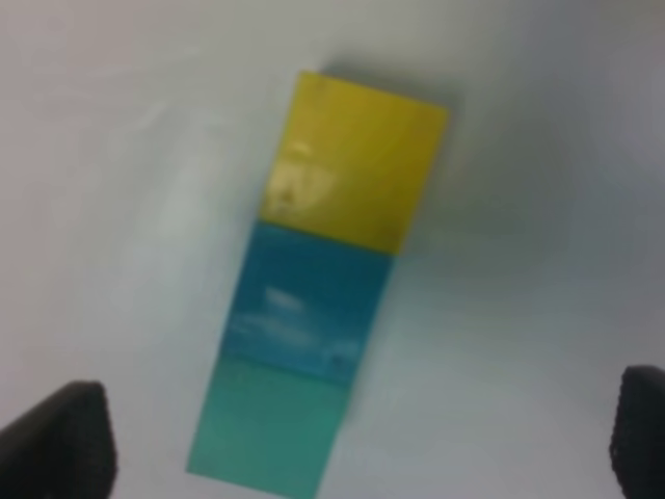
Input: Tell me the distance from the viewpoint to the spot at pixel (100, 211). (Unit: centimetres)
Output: 20.8 centimeters
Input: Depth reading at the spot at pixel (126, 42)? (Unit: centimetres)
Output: 19.7 centimeters
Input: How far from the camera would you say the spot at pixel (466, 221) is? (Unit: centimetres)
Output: 20.2 centimeters
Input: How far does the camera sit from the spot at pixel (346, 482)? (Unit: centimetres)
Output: 22.2 centimeters
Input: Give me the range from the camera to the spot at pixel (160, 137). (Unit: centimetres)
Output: 20.2 centimeters
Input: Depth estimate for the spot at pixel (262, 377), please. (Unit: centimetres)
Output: 17.3 centimeters
